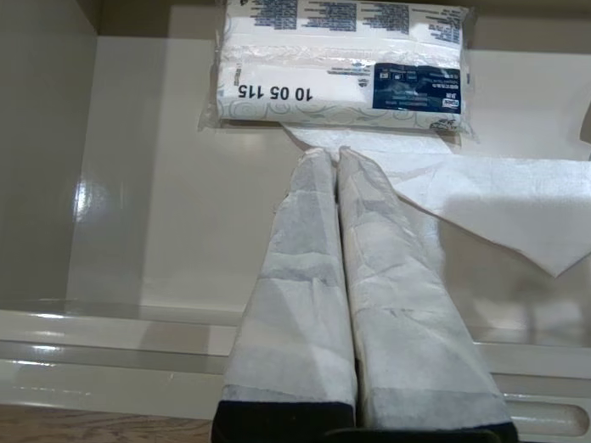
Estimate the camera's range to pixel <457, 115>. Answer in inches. 16.7 in
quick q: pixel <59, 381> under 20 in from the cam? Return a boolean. True
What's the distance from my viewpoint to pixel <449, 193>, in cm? 44.5 cm
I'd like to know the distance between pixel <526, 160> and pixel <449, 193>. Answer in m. 0.069 m
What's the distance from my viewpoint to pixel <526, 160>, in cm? 45.1 cm
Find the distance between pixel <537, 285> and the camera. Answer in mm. 440 mm
